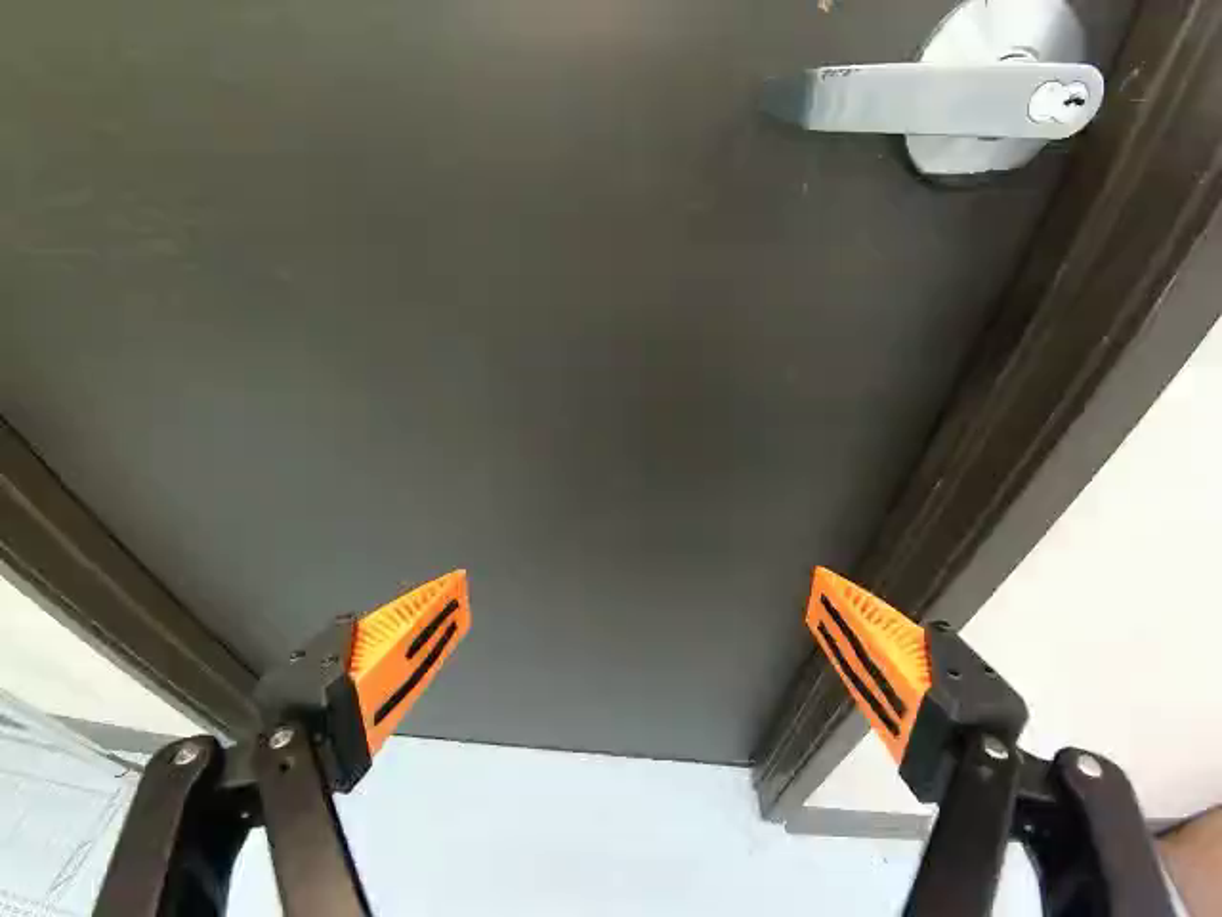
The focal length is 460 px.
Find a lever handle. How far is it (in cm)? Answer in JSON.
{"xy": [1024, 100], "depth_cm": 18.3}
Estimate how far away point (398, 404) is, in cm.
39.2
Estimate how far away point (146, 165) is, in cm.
28.6
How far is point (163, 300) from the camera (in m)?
0.348
